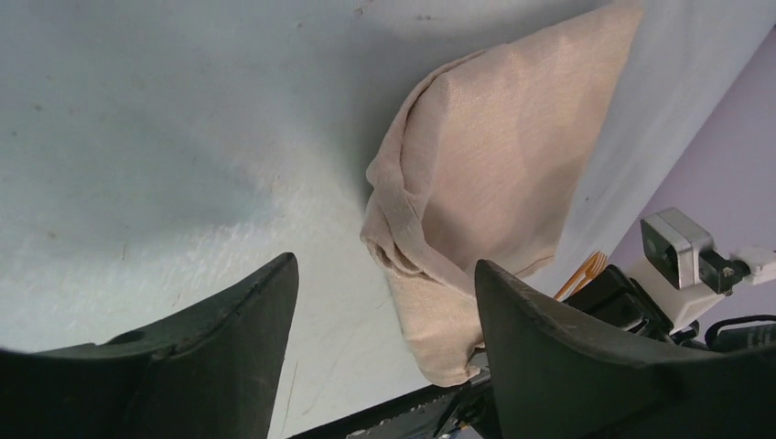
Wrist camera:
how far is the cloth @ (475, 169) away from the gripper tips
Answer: About 0.098 m straight-line.
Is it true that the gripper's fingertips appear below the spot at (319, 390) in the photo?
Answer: No.
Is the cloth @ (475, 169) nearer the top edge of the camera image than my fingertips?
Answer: Yes.
